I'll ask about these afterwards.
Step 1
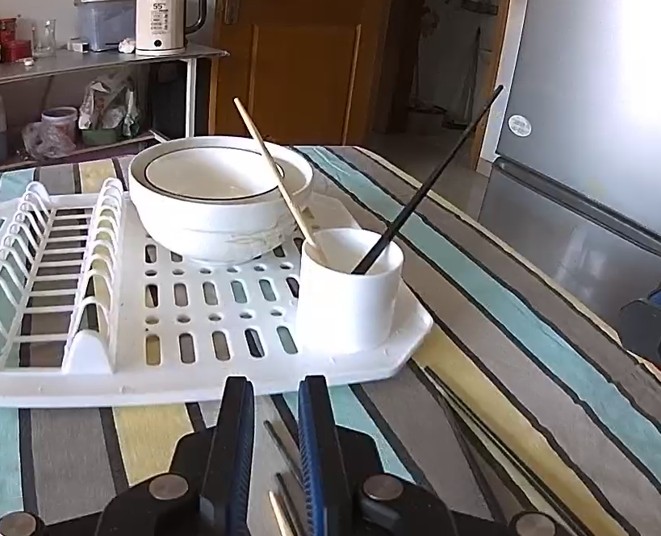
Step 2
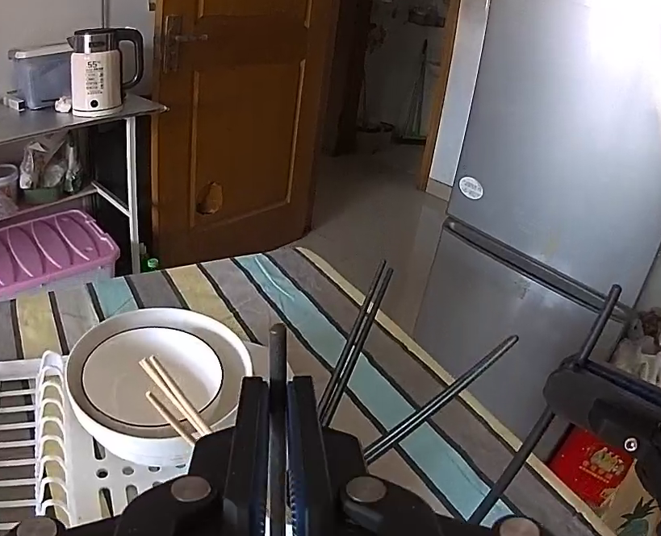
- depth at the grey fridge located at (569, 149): 34.8 inches.
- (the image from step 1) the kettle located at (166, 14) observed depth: 47.2 inches.
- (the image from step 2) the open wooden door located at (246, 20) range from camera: 59.7 inches.
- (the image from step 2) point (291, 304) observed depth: 24.6 inches.
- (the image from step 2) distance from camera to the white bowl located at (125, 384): 15.3 inches.
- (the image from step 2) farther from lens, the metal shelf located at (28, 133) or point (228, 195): Point (228, 195).
